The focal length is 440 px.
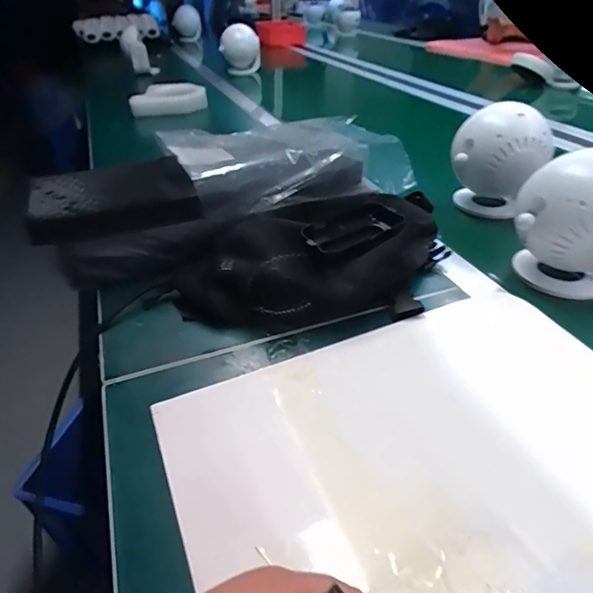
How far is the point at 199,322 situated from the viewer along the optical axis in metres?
0.415

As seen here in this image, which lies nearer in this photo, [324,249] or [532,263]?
[324,249]

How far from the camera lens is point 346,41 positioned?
6.580 feet

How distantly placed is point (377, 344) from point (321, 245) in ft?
0.355

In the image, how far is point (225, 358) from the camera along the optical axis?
38.0 centimetres

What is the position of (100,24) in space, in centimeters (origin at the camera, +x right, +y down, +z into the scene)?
(-79.7, -110.6, 180.9)

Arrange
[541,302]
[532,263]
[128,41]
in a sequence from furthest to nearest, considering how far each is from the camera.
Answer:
[128,41], [541,302], [532,263]

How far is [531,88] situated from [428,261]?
0.989 meters

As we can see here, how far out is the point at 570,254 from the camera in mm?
411

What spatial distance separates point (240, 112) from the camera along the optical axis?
1127 millimetres

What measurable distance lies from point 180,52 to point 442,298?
183.1 cm

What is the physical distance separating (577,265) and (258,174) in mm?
328

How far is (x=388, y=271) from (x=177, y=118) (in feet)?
2.549

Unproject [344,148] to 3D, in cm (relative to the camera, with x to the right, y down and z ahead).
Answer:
(5.2, -16.1, 48.4)

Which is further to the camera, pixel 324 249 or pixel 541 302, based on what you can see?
pixel 541 302

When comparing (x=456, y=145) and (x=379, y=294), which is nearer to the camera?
(x=379, y=294)

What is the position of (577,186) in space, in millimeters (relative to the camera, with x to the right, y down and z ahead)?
(248, -97, 392)

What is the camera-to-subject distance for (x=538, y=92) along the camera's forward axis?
1.161 metres

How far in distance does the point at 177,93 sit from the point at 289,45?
1065 millimetres

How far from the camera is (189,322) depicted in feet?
1.370

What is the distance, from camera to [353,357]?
1.247ft

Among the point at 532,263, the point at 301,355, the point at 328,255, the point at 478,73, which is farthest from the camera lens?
the point at 478,73

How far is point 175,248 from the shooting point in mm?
472
